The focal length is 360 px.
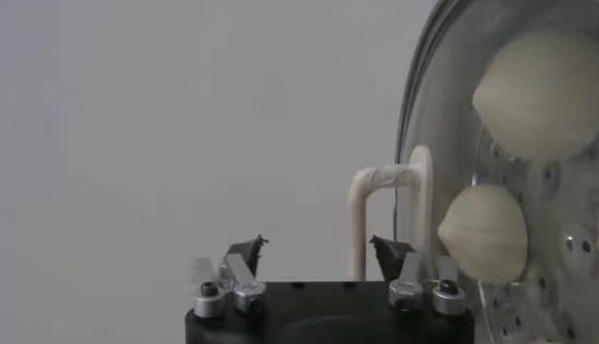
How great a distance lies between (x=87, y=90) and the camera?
1.799 ft

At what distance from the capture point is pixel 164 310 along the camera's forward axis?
0.56 metres

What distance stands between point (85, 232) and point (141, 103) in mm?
216

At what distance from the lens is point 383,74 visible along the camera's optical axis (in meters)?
0.58

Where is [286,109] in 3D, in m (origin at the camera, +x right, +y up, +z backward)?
(-0.021, 0.100, -0.578)

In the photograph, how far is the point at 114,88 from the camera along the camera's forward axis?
21.69 inches

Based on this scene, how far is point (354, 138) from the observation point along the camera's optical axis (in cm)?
58.6

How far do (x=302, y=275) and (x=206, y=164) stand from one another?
9.03 inches

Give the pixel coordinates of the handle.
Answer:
(386, 183)

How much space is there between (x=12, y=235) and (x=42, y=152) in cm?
13.4

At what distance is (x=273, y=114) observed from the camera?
57.6 centimetres

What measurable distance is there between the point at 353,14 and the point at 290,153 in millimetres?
244

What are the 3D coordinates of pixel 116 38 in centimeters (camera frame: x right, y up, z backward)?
(-28.2, 20.6, -54.9)

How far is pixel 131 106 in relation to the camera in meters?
0.55

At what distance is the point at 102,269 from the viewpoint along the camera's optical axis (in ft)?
1.83
